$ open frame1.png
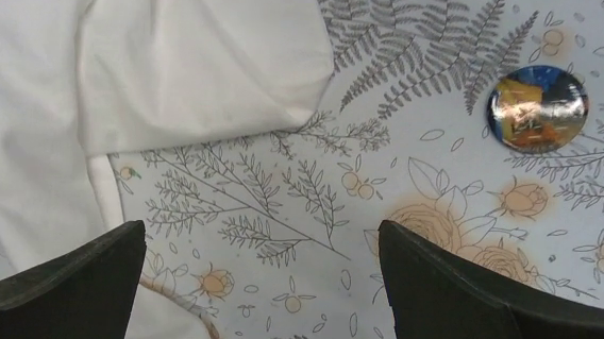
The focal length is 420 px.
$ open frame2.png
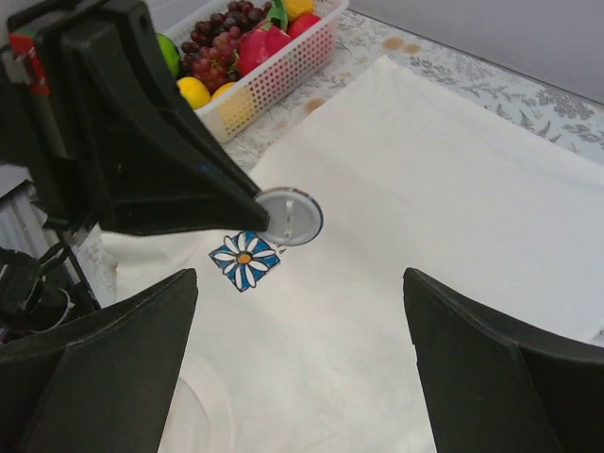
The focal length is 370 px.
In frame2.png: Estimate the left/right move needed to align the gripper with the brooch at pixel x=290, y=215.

6 mm left

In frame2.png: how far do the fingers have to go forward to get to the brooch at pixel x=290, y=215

about 57 mm

